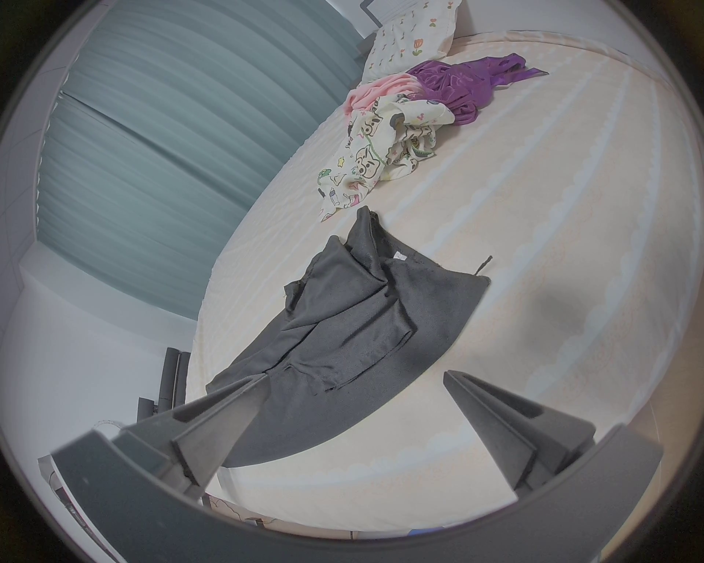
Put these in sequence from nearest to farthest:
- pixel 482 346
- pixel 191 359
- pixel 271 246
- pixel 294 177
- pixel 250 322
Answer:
pixel 482 346 → pixel 250 322 → pixel 271 246 → pixel 294 177 → pixel 191 359

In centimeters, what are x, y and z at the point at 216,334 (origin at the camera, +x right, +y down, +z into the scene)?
(-48.3, 18.7, 57.7)

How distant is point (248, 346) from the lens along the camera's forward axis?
353 millimetres

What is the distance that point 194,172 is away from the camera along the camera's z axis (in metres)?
1.085

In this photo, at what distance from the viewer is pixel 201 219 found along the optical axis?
135.8cm

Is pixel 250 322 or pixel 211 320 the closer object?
pixel 250 322

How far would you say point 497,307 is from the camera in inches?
4.99

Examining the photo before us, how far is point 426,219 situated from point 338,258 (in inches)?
4.47

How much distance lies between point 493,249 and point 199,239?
2086mm

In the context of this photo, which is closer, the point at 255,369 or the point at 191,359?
the point at 255,369

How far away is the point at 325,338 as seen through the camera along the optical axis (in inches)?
8.37

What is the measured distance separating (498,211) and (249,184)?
168.9cm

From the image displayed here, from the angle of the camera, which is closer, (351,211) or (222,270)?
(351,211)

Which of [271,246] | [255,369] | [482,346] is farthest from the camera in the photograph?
[271,246]

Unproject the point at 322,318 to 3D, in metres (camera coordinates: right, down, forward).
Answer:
(-0.036, 0.045, 0.229)

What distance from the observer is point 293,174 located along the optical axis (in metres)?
0.722

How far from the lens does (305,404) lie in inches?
7.89

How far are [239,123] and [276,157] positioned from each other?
388 millimetres

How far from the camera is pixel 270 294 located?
0.384 metres

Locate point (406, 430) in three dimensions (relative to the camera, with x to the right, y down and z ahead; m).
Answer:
(0.045, 0.124, 0.131)

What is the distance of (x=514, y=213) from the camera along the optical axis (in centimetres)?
13.9

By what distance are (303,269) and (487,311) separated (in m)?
0.285

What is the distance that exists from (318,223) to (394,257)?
212 mm
